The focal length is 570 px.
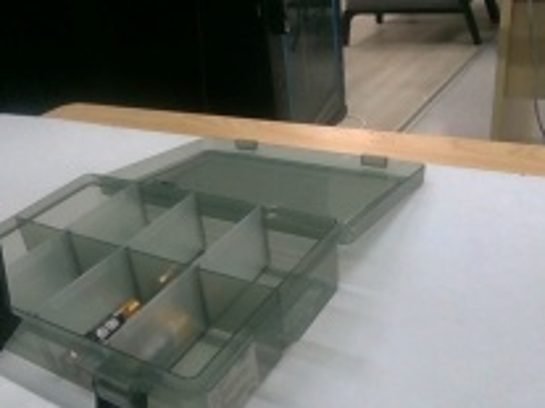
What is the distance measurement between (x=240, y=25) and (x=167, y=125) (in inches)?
41.99

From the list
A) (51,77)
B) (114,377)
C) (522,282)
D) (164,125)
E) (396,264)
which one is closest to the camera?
(114,377)

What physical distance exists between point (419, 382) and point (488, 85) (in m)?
2.478

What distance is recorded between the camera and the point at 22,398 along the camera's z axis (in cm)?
26.5

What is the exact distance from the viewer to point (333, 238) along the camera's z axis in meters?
0.297

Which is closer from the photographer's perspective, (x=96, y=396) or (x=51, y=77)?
(x=96, y=396)

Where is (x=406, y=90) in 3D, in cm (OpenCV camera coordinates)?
(59.2, -50.1, 259.4)

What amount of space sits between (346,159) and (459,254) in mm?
139

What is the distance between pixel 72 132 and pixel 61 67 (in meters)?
0.567

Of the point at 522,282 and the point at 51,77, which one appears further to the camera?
the point at 51,77

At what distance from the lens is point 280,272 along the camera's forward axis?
13.37 inches

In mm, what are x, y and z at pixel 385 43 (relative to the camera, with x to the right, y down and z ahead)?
(655, -936, 3412)

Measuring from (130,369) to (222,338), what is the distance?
72 millimetres

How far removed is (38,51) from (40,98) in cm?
8.7

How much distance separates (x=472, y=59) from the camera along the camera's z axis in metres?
2.876

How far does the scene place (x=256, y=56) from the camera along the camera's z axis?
1684 mm

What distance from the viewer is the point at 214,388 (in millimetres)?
219

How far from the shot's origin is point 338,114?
7.572ft

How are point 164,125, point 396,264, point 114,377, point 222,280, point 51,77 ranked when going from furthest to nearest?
point 51,77 → point 164,125 → point 396,264 → point 222,280 → point 114,377

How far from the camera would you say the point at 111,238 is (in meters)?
0.361

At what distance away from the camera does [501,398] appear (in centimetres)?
23.4

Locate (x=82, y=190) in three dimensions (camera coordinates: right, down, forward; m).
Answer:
(-0.132, -0.009, 0.389)
